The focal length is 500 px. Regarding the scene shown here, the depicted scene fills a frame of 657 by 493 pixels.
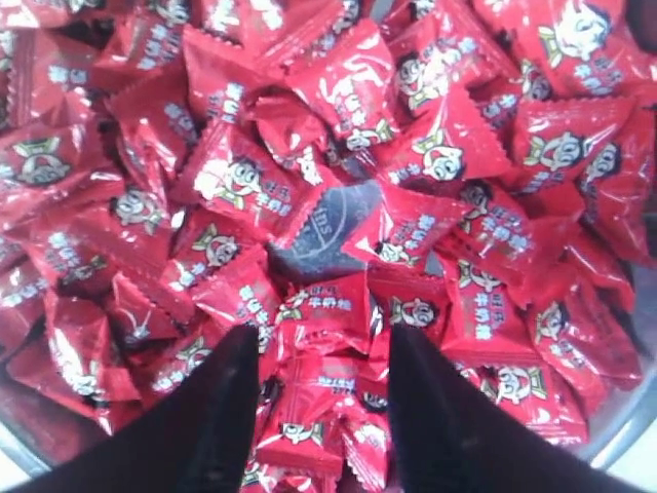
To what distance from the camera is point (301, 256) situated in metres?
0.179

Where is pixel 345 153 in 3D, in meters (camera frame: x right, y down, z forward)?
(0.006, -0.023, 0.160)

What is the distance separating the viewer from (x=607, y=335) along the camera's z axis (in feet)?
0.481

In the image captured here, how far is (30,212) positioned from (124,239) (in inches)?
1.01

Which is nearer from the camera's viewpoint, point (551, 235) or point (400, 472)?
point (400, 472)

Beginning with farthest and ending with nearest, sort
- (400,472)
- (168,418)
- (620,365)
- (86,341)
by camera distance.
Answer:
(86,341) → (620,365) → (400,472) → (168,418)

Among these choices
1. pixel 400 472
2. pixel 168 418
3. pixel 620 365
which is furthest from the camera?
pixel 620 365

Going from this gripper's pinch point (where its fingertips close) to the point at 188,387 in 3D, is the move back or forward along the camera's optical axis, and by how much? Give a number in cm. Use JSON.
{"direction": "back", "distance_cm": 3.4}

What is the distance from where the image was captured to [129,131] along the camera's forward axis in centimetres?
14.1

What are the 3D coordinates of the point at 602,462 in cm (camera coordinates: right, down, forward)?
(8.0, 6.9, 14.8)

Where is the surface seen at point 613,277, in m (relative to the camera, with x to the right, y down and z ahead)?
(0.084, 0.015, 0.150)

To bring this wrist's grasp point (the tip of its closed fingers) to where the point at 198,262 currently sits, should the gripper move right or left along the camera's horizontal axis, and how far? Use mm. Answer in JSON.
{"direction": "left", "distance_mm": 41}

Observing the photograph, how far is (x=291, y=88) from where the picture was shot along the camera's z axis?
0.153 m

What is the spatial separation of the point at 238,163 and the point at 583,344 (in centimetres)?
11.3

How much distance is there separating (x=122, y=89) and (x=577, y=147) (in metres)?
0.132

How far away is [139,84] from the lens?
0.472 feet

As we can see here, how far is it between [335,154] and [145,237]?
64mm

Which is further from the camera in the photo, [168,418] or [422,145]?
[422,145]

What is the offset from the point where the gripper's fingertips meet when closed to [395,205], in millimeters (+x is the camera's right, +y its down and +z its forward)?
(21, -38, 32)

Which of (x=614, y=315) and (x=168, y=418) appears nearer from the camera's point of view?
(x=168, y=418)

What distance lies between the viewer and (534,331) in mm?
158

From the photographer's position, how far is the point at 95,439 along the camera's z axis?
7.05 inches

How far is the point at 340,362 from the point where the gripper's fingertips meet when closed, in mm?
56

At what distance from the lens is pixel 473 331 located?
0.526ft

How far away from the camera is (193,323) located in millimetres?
178

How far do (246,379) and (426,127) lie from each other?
0.283 feet

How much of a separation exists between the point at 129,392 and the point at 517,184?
0.141 meters
